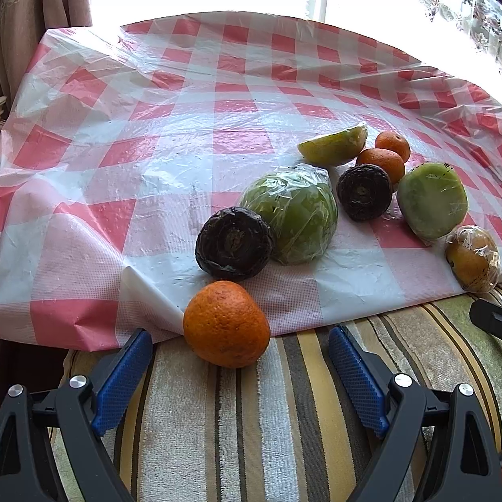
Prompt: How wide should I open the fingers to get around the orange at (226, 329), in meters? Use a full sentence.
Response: The physical width of the orange at (226, 329) comes out to 0.031 m.

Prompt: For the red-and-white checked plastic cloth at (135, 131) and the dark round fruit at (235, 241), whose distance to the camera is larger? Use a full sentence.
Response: Between the red-and-white checked plastic cloth at (135, 131) and the dark round fruit at (235, 241), the one lying at greater depth is the red-and-white checked plastic cloth.

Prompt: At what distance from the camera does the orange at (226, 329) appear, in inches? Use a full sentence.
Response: From the lens, the orange at (226, 329) is about 3.5 in away.

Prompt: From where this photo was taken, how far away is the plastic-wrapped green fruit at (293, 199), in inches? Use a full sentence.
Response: The plastic-wrapped green fruit at (293, 199) sits 4.9 in from the camera.

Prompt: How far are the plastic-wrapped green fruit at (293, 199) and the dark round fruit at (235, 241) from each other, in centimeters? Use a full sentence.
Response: The real-world distance between the plastic-wrapped green fruit at (293, 199) and the dark round fruit at (235, 241) is approximately 3.8 cm.

